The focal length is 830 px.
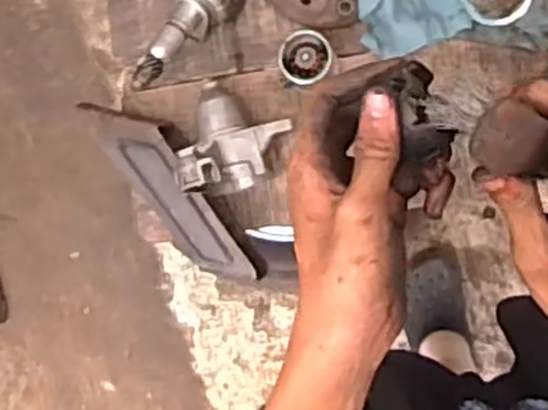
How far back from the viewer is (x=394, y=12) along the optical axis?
0.820 meters

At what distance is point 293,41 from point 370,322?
1.497 ft

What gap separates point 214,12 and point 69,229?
2.333 feet

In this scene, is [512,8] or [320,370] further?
[512,8]

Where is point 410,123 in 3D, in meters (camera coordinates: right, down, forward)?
(0.063, -0.038, 0.384)

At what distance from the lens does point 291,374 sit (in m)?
0.389

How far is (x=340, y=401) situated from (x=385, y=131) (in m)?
0.130

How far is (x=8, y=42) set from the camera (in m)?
1.428

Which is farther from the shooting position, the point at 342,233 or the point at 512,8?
the point at 512,8

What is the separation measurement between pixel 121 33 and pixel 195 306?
0.599 metres

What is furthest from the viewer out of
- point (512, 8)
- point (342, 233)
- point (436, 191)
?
point (512, 8)

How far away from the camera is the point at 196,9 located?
82.1cm

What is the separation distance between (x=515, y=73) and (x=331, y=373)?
55.1 cm

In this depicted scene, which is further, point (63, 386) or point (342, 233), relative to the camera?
point (63, 386)

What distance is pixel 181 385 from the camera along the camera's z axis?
4.552 ft

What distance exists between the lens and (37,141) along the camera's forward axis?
4.672 ft

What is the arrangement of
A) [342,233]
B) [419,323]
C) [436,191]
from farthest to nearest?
[419,323], [436,191], [342,233]

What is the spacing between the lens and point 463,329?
4.239 ft

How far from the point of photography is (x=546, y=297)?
0.414 metres

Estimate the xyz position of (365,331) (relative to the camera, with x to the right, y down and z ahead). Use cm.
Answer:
(4.1, 5.8, 38.1)

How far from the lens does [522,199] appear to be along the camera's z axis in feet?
1.307

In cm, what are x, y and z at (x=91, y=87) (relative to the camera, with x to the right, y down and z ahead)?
(-31.6, -20.4, 141.9)

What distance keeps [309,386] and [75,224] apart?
1096 millimetres
